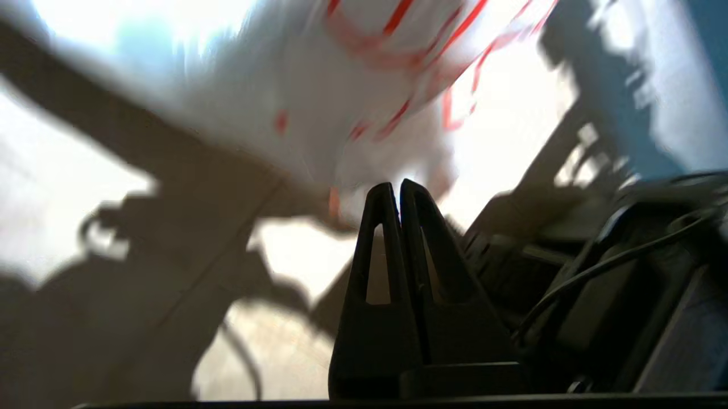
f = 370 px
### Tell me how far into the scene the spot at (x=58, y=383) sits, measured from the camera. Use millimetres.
It's roughly 310 millimetres from the lens.

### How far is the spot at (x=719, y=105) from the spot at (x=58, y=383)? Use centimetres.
I get 102.6 centimetres.

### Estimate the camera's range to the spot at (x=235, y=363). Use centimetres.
Looks like 37.0 centimetres.

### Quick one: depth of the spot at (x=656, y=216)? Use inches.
It's roughly 11.5 inches from the lens.

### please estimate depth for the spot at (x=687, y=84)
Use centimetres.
Estimated at 62.2 centimetres.

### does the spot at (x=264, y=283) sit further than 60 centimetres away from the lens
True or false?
false

